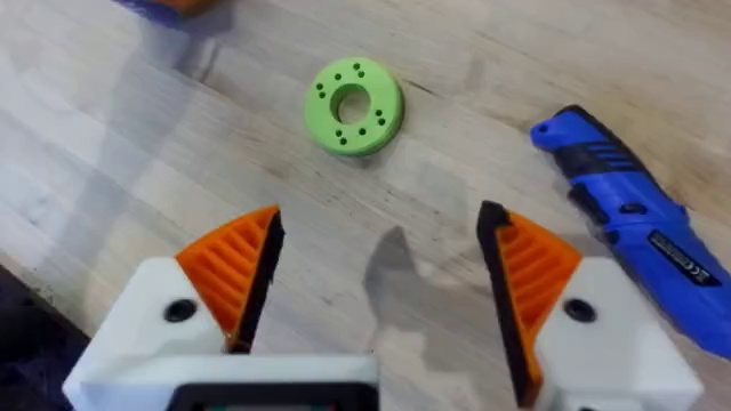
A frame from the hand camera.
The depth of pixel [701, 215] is 12 inches.
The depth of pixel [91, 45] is 19 inches.
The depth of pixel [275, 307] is 15 inches.
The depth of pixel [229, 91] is 17 inches.
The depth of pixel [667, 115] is 13 inches.
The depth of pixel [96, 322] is 17 inches.
